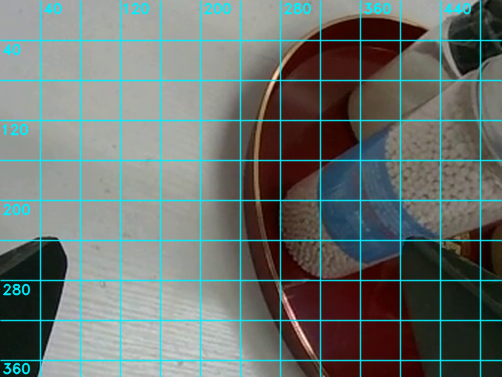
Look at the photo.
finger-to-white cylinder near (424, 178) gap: 11.4cm
